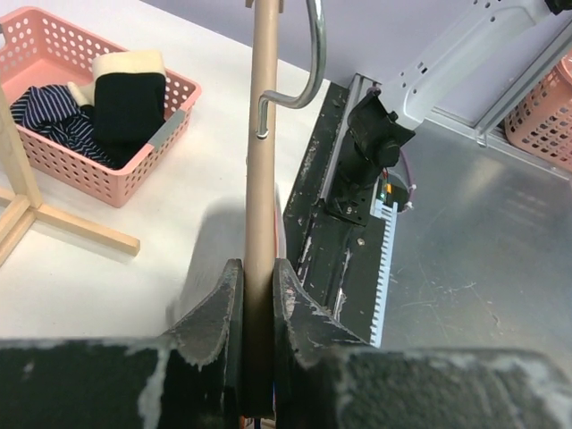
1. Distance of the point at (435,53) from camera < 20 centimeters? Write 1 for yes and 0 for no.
0
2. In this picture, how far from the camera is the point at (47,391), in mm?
approximately 35 millimeters
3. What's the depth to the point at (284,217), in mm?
approximately 580 millimeters
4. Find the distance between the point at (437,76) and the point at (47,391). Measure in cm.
approximately 52.7 centimeters
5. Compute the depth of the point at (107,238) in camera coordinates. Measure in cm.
approximately 45.1 centimeters
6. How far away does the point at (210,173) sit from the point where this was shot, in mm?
approximately 578 millimeters
